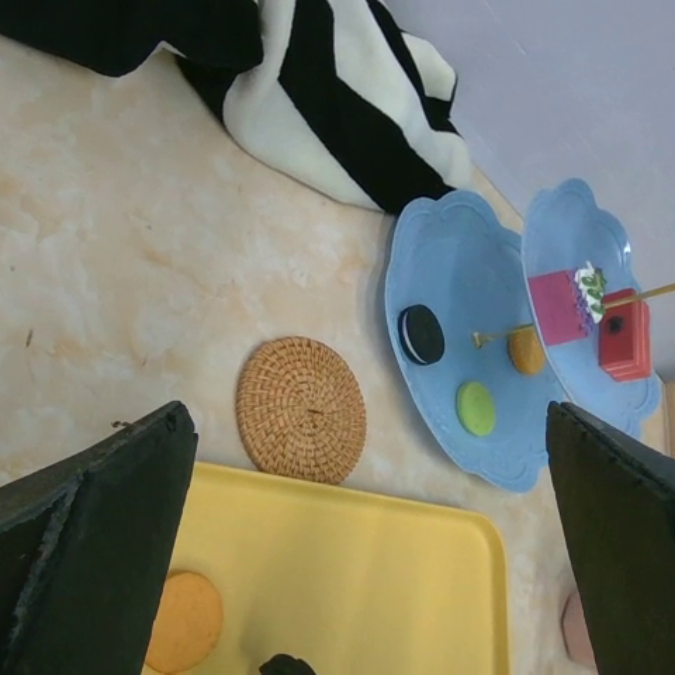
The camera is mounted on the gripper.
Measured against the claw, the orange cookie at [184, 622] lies left.
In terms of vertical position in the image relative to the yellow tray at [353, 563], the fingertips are further up.
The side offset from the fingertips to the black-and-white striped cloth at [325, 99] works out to 2.9 cm to the left.
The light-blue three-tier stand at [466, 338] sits 37.8 cm from the gripper's fingertips.
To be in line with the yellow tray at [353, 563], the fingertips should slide 0.9 cm to the left.
